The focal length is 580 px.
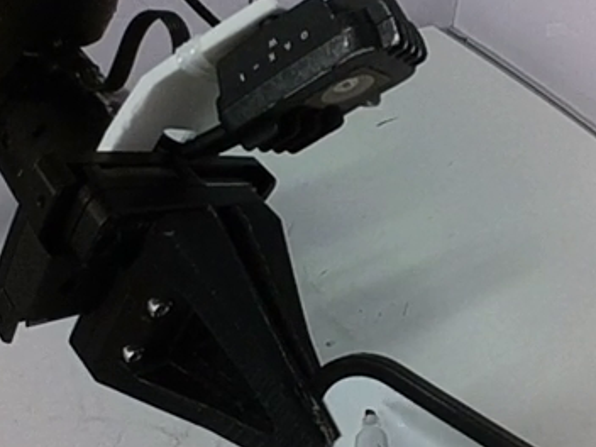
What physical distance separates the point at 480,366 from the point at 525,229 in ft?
0.482

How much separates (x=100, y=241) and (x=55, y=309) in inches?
1.26

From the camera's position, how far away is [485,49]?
2.338 feet

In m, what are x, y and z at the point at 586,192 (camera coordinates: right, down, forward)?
(0.265, -0.032, 0.493)

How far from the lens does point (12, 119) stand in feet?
0.639

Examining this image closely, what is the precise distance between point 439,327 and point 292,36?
0.296 metres

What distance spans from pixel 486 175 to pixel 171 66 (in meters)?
0.407

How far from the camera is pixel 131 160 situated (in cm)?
16.9

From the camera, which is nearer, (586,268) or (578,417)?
(578,417)

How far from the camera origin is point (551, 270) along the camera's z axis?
42.7 cm

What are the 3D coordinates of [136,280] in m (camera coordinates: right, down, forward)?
(-0.047, 0.016, 0.163)

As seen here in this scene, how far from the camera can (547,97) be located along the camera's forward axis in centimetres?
63.9

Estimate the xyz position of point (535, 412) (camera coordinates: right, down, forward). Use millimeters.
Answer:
(152, 122, 341)

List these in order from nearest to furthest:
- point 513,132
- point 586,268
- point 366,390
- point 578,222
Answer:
point 366,390, point 586,268, point 578,222, point 513,132

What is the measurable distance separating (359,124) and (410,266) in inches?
7.31

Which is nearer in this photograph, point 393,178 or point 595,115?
point 393,178

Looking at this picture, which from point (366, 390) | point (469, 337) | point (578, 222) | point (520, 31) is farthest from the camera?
point (520, 31)

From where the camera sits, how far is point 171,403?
0.567ft

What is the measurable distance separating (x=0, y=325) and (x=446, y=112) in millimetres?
503

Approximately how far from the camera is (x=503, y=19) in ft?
2.221

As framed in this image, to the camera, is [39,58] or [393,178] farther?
[393,178]

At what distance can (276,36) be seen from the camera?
14.3 cm

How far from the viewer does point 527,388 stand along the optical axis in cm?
35.3
